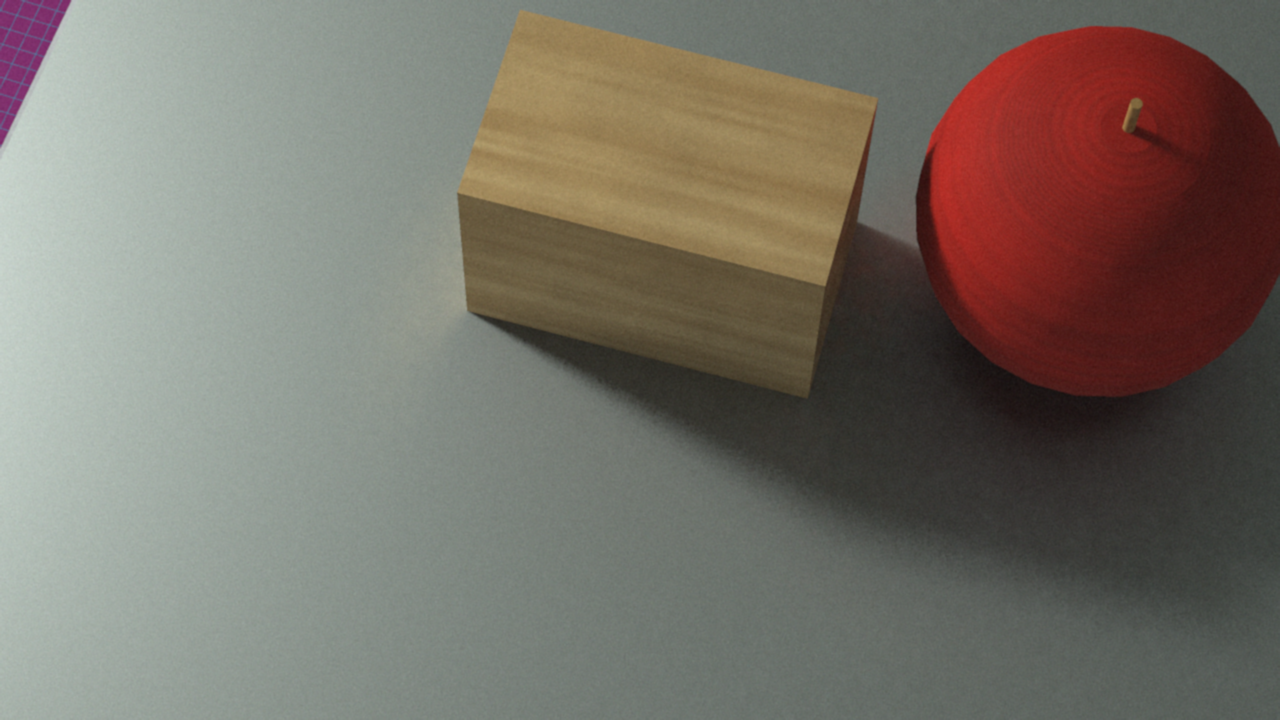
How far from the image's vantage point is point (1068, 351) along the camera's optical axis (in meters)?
0.647

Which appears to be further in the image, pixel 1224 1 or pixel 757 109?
pixel 1224 1

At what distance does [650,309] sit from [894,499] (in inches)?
2.72

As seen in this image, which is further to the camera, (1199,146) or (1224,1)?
(1224,1)

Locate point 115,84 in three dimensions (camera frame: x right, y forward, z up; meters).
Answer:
(-0.124, 0.724, 0.065)

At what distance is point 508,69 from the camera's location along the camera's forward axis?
661mm

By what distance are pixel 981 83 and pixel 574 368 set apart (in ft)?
0.370

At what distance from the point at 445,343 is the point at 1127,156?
16.2 cm

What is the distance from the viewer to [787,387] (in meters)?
0.690

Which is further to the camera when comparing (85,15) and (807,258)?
(85,15)

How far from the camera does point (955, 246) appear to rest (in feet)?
2.135

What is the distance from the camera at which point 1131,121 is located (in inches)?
24.89

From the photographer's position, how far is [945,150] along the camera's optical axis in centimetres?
65.6

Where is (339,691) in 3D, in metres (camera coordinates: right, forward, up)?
(-0.065, 0.661, -0.071)

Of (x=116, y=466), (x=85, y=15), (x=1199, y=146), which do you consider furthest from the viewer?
(x=85, y=15)

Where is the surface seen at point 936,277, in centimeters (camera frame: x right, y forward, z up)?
(6.4, 66.4, 1.8)

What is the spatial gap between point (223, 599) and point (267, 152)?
0.364 feet

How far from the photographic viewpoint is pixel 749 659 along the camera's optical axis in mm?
666

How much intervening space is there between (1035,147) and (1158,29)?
4.31 inches

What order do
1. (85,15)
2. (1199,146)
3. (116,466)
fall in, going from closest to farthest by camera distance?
(1199,146), (116,466), (85,15)

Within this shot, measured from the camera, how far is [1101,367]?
2.130ft

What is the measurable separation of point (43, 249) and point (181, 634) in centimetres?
10.1

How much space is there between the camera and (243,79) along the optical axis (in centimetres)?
72.5
